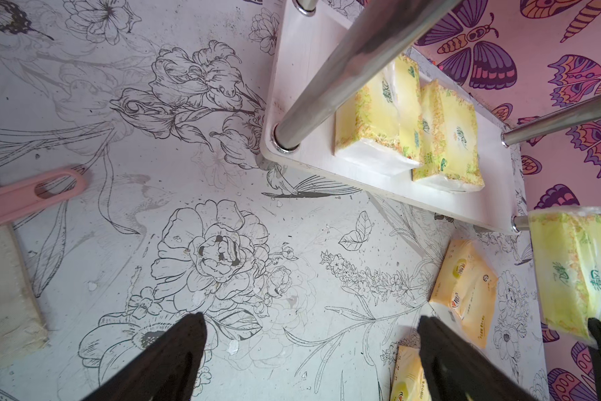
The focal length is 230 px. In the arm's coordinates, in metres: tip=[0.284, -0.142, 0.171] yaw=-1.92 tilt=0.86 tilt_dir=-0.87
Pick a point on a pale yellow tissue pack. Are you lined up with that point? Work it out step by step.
Pale yellow tissue pack: pixel (448, 171)
Spot straight below the gripper: (234, 288)
Error right in the picture ≈ 0.220 m
Error up in the picture ≈ 0.124 m
Picture right, in the arm's axes = (cos(yaw), sin(yaw)) = (cos(-1.92), sin(-1.92)) = (-0.342, -0.940)
Picture up, in the arm's axes = (-sin(yaw), cos(yaw)) = (0.940, -0.342)
Move = error right × picture right + error up × picture up = 0.220 × (-0.342, -0.940) + 0.124 × (0.940, -0.342) = (0.041, -0.249) m
Goal = tip + move = (0.284, -0.142) + (0.041, -0.249) = (0.325, -0.391) m
Distance to move = √(0.041² + (-0.249)²) = 0.252 m
Lined up (within 0.02 m)? 0.252 ≥ 0.02, so no
